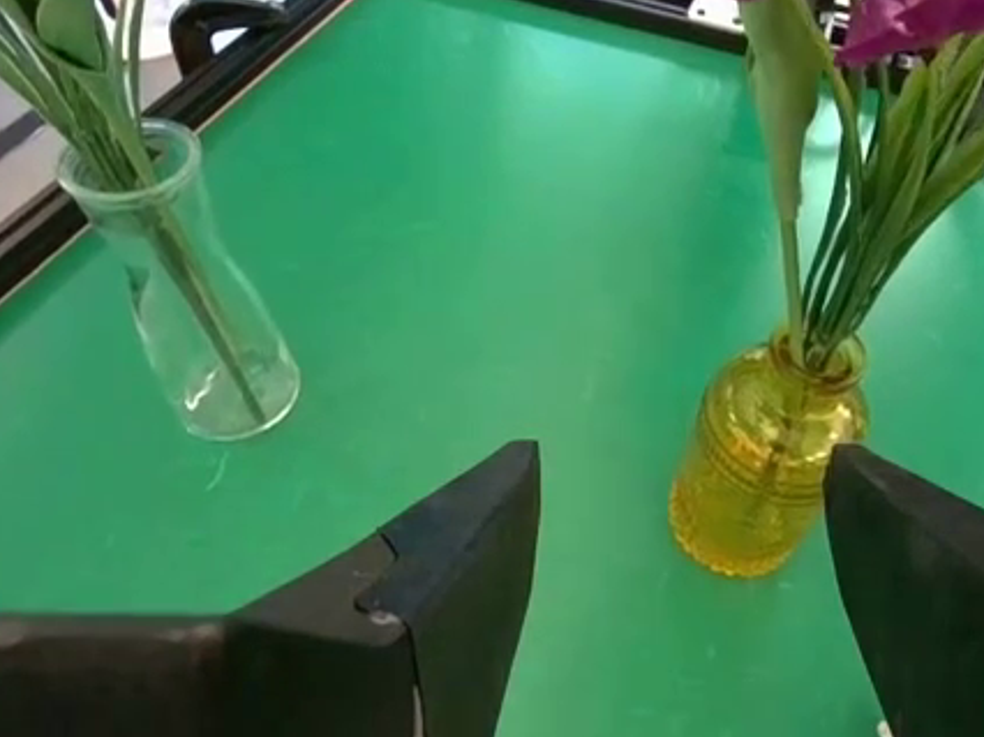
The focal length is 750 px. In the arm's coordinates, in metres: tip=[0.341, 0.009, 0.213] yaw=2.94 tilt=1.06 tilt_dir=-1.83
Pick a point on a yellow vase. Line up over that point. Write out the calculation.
Yellow vase: at (781, 410)
Where the gripper would land: below the image
Error right in the image ≈ 0.063 m
Error up in the image ≈ 0.095 m
Image right, in the arm's axes = (cos(yaw), sin(yaw)) = (cos(2.94), sin(2.94)) = (-0.980, 0.200)
Image up, in the arm's axes = (-sin(yaw), cos(yaw)) = (-0.200, -0.980)
Move = error right × image right + error up × image up = 0.063 × (-0.980, 0.200) + 0.095 × (-0.200, -0.980) = (-0.081, -0.081) m
Target = tip + move = (0.341, 0.009) + (-0.081, -0.081) = (0.260, -0.072) m
Length of the move = √((-0.081)² + (-0.081)²) = 0.115 m
Lined up already (within 0.02 m)? 0.115 ≥ 0.02, so no
